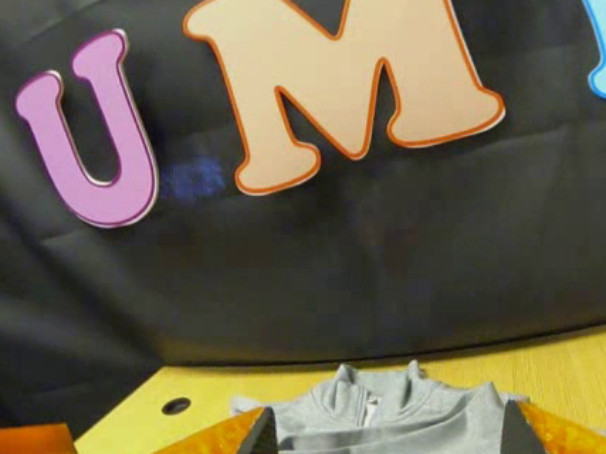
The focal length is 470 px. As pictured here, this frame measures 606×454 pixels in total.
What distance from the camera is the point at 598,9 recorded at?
427 mm

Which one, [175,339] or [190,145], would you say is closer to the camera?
[190,145]

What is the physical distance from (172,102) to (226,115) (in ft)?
0.289

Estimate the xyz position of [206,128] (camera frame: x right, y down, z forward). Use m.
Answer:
(-0.135, -0.150, 0.601)

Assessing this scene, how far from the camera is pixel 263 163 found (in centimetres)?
59.3

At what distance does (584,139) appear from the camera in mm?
472

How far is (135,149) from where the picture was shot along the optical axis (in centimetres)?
62.8

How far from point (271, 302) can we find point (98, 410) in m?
0.464

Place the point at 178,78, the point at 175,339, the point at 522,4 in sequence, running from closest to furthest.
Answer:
the point at 522,4 → the point at 178,78 → the point at 175,339

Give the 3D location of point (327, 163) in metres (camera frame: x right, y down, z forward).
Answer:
(0.030, -0.091, 0.574)

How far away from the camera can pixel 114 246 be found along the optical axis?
68.1cm

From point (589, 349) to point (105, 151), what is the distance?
75.3 centimetres

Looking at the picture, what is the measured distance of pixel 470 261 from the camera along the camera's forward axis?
549 millimetres

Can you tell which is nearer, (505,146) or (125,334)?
(505,146)

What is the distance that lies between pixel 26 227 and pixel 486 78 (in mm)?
758

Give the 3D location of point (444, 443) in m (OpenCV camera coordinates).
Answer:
(0.133, 0.250, 0.396)

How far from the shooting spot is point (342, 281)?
60.8cm

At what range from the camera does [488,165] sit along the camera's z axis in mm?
516

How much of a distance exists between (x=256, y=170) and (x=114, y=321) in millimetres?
404

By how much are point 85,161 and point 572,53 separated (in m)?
0.715

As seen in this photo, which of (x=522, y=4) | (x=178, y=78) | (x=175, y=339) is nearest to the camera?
(x=522, y=4)

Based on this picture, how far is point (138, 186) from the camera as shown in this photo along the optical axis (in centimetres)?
64.3

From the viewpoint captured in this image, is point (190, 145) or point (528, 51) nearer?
point (528, 51)
